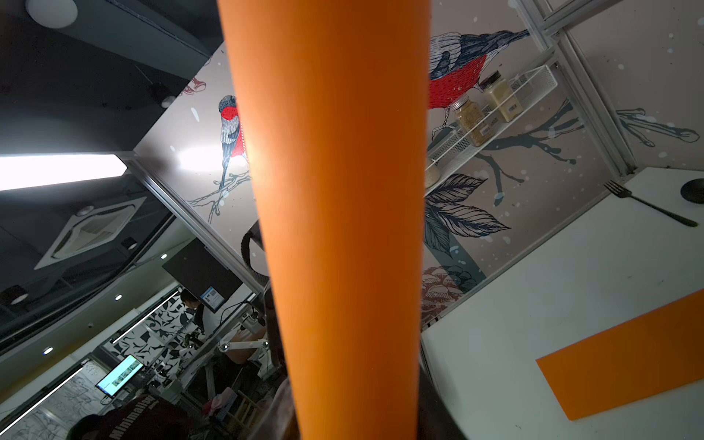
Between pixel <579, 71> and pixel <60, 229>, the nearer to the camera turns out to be pixel <579, 71>.
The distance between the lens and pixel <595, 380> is 39.7 cm.
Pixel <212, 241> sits 75.4 cm from the camera.
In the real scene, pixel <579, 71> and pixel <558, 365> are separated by 64.0 cm, point to point.
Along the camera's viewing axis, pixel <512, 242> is 75.4 cm out.
